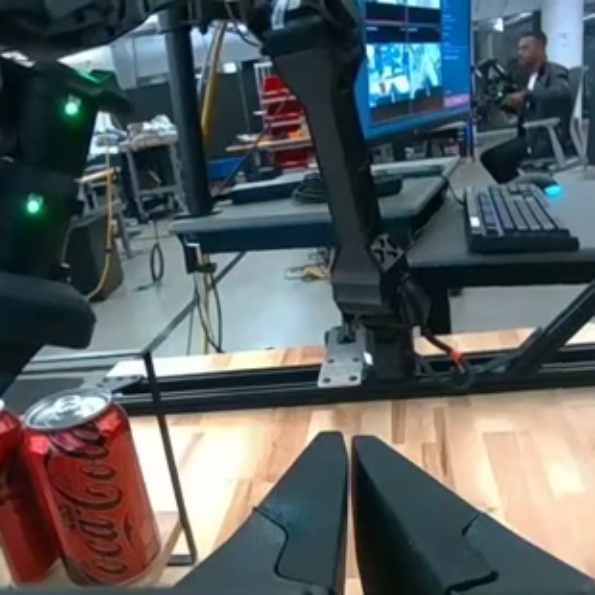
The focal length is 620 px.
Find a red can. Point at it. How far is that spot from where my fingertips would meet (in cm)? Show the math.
Where the fingertips would meet: at (349, 460), depth ≈ 11.0 cm
Red can: at (79, 450), depth ≈ 36.7 cm
Forward = object depth - fingertip depth = 36.7 - 11.0 = 25.7 cm
Right of the fingertips ≈ -13.5 cm
Down from the fingertips ≈ 3.9 cm
Distance = √(forward² + right² + down²) = √(25.7² + (-13.5)² + 3.9²) = 29.3 cm
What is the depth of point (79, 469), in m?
0.370
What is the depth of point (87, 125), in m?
0.356
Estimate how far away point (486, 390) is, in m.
0.678
